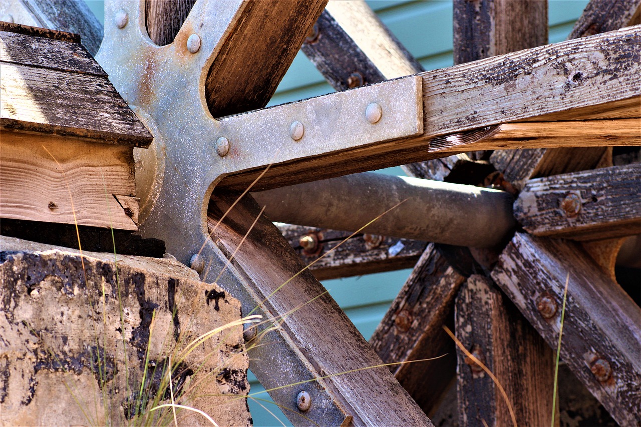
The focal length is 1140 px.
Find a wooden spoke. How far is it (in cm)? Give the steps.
Pixel: (501, 360)
Edge pixels: (473, 275), (521, 424)
Apparent size = sqrt((521 - 473)^2 + (424 - 275)^2) = 157 px
Real size: about 32.9 cm
Distance from the camera = focal length * real size / apparent size = 1140 * 32.9 / 157 = 238.9 cm
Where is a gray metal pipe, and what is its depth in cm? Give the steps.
Pixel: (402, 221)
Edge pixels: (254, 197), (514, 219)
Apparent size = sqrt((514 - 254)^2 + (219 - 197)^2) = 261 px
Real size: about 50.2 cm
Distance from the camera = focal length * real size / apparent size = 1140 * 50.2 / 261 = 219.3 cm
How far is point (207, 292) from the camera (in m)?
1.693
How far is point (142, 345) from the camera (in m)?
1.617
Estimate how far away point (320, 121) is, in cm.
178.1
